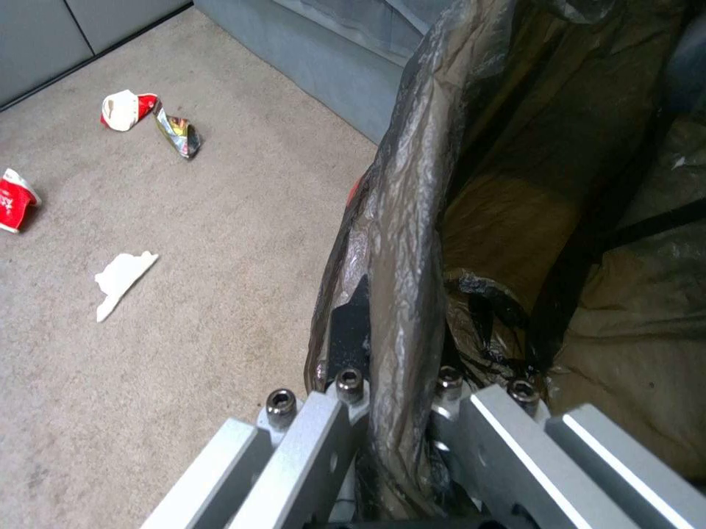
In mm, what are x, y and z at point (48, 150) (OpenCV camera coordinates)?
(-851, -249, 994)

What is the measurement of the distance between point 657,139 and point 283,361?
49.9cm

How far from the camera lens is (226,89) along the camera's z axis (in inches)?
40.79

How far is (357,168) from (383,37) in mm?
265

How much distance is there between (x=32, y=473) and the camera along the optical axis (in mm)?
532

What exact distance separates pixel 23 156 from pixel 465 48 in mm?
1310

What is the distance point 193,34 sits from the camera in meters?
1.266

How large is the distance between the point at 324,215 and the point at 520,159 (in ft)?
1.762

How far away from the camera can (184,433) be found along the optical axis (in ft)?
1.751

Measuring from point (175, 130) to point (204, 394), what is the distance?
1.880 feet

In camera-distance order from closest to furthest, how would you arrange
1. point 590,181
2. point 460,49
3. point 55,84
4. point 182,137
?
1. point 460,49
2. point 590,181
3. point 182,137
4. point 55,84

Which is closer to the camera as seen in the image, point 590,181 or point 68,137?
point 590,181

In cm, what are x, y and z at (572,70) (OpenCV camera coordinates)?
(10.8, -7.3, 17.5)

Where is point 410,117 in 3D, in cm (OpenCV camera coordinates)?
(1.9, -3.7, 11.5)

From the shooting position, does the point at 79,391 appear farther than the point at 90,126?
No

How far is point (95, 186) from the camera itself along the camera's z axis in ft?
2.872

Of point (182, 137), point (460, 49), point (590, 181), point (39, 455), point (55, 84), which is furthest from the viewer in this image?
point (55, 84)

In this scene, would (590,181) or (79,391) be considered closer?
(590,181)

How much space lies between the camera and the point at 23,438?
563mm

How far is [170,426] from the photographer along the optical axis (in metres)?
0.542

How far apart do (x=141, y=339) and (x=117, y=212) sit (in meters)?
0.311

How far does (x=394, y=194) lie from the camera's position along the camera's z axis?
0.111 meters

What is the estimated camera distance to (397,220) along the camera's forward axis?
0.362 feet
